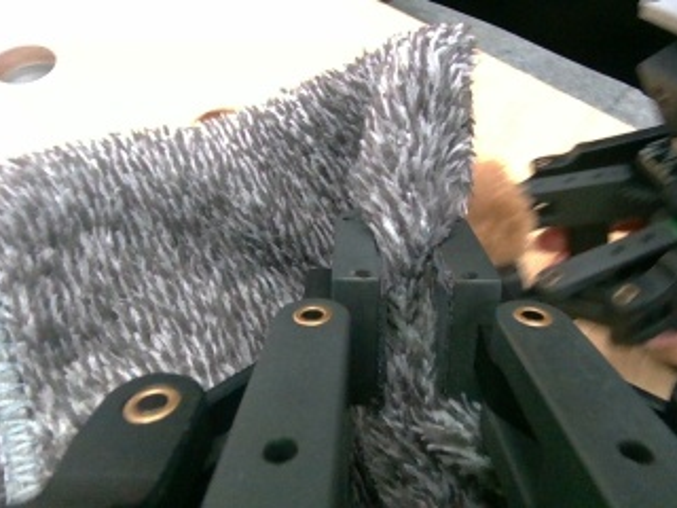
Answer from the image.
What depth would a depth sensor at the camera report for the grey cloth @ (185, 242)? Roughly is fine. Tell me briefly.
Answer: Depth: 15 centimeters.
please estimate depth for the surface at (267, 346)
Roughly is fine. Answer in a sentence.
Answer: It's roughly 7 centimeters from the lens.
How far apart, point to point, are the surface at (610, 367) and the grey cloth @ (185, 242)? Roughly is fine. Tell me briefly.
Answer: Roughly 12 centimeters in a straight line.
Measure how far the surface at (267, 346) and the surface at (542, 331) are from each other. Roughly is fine. Tell me briefly.
Answer: About 4 centimeters.
Guess how far the surface at (343, 314) is from the lens. Roughly is fine. Answer in a sentence.
Answer: It's 8 centimeters away.
